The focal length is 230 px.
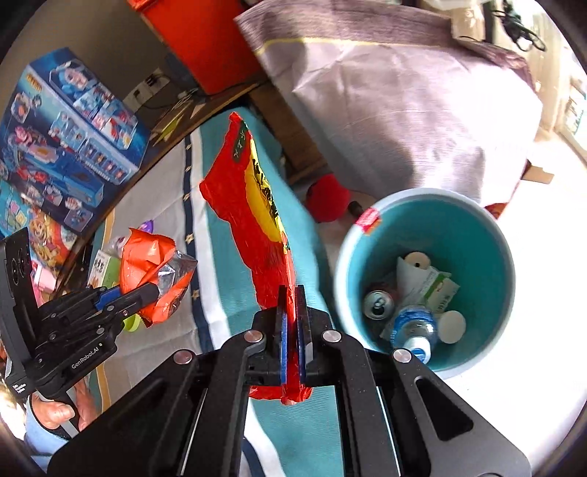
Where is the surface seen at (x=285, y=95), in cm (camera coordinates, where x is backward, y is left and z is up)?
(-43.9, 1.0, 31.8)

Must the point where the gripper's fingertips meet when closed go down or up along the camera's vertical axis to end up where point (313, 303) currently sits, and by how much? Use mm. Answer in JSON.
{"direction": "down", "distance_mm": 27}

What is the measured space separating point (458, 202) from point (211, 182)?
0.291 meters

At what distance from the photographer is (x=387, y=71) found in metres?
0.295

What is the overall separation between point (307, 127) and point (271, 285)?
0.443 m

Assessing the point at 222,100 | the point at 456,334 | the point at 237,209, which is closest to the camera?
the point at 237,209

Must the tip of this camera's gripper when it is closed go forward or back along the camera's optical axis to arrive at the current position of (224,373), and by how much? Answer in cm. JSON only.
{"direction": "back", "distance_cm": 7.2}

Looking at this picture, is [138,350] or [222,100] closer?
[138,350]

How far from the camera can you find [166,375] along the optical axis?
0.176 feet

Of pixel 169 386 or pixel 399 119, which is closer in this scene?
pixel 169 386

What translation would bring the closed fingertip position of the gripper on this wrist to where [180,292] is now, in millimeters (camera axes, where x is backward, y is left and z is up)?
(-52, 100, -14)

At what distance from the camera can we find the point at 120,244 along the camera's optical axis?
0.342 metres

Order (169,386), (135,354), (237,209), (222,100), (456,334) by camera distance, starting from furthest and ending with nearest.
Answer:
(222,100), (135,354), (456,334), (237,209), (169,386)

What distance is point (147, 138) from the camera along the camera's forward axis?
0.595 m

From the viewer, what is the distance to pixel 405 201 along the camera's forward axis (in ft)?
0.880

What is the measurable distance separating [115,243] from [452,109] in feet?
2.085

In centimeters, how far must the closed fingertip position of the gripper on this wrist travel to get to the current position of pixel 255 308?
10.6

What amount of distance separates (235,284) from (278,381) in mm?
187

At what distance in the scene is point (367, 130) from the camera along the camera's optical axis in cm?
30.8

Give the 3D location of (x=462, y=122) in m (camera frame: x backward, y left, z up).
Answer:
(-0.226, -0.251, 0.166)

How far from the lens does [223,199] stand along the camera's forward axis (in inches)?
7.07

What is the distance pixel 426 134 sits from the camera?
0.821 feet

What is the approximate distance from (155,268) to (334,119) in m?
0.359

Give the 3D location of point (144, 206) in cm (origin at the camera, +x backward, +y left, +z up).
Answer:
(-42.8, 32.7, 6.7)

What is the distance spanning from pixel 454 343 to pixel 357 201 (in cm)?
59.3

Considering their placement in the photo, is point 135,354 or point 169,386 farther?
point 135,354

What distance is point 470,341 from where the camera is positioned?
198mm
